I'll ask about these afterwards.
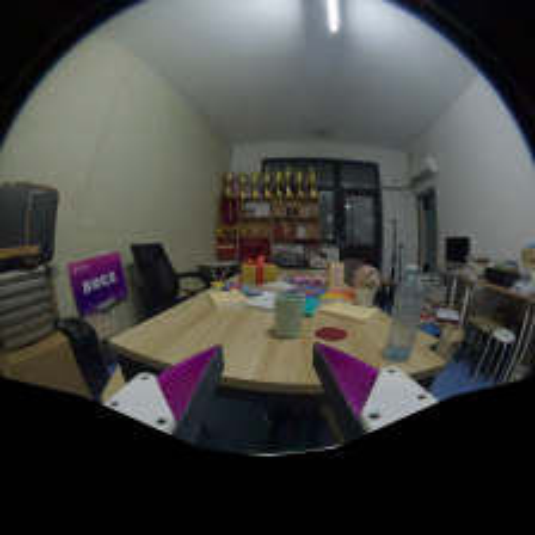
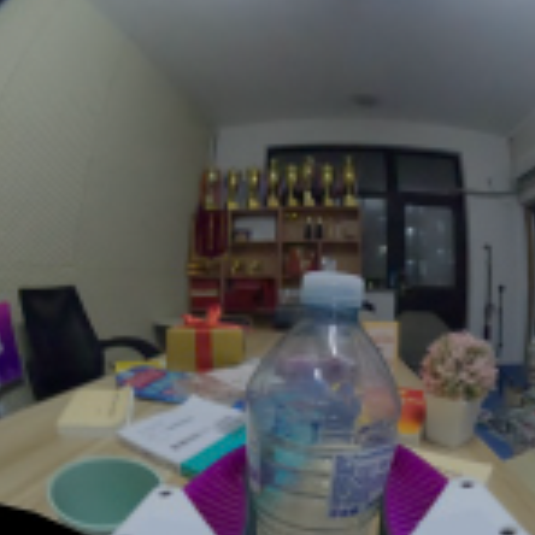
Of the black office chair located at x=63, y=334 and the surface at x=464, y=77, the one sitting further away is the surface at x=464, y=77.
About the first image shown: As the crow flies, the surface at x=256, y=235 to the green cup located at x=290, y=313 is 3.27 m.
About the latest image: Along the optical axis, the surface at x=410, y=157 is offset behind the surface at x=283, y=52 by 0.98 m.
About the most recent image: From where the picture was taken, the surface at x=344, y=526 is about 0.08 m away.
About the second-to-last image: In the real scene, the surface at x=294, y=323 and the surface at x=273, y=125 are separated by 3.53 m, point to point.
